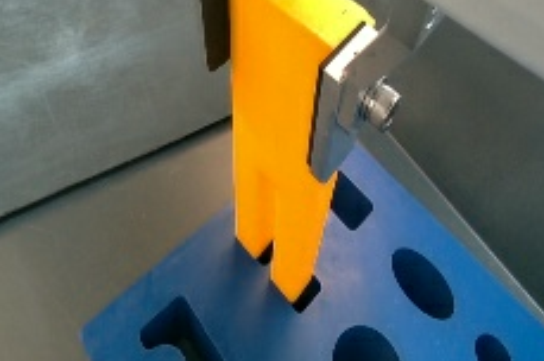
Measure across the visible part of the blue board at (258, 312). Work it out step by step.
True size ~ 27.2 cm
Edge pixels: (103, 312), (526, 312)
Apparent size = 526 - 103 = 423 px
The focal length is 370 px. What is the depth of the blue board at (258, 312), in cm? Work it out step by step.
Depth = focal length * true size / apparent size = 370 * 27.2 / 423 = 23.8 cm
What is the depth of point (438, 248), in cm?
26.5
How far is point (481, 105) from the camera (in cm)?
32.2
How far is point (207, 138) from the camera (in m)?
0.365
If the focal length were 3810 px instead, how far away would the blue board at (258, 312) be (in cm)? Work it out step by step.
Depth = focal length * true size / apparent size = 3810 * 27.2 / 423 = 245.0 cm
